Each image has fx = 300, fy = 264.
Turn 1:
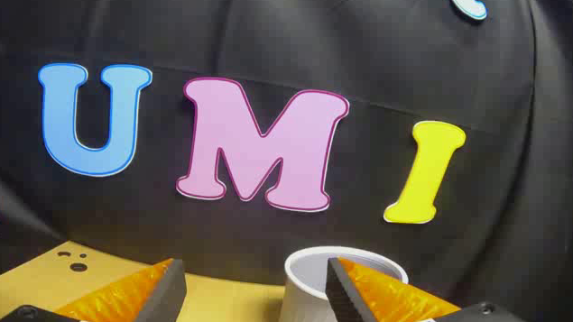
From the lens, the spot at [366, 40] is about 619 mm away.
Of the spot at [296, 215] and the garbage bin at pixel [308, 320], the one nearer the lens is the garbage bin at pixel [308, 320].
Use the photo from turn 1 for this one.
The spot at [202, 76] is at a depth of 615 mm.
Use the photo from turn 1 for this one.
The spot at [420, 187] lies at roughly 718 mm from the camera.
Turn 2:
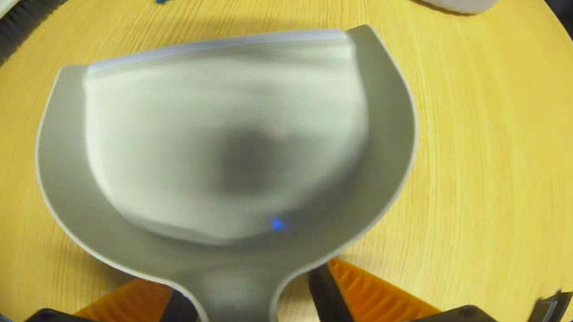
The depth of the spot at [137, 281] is 116 mm.
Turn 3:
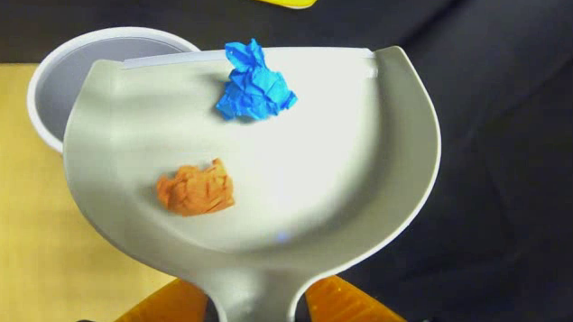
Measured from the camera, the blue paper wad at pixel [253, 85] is 163 mm away.
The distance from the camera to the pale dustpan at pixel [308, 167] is 175 mm.
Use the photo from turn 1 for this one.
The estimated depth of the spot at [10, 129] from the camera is 585 mm.
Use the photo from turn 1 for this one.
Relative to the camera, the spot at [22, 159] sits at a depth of 613 mm.
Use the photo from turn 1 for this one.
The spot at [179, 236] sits 711 mm from the camera.
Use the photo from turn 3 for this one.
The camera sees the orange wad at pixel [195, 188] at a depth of 154 mm.
